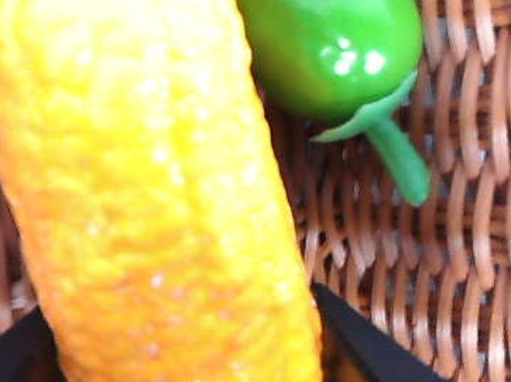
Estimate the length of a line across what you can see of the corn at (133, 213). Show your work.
Actual span ≈ 3.7 cm
Opposite edges: (23, 242), (279, 177)
Span in the image = √((279 − 23)² + (242 − 177)²) = 264 px
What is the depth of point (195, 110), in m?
0.083
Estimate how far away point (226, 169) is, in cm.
8.6
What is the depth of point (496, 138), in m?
0.118
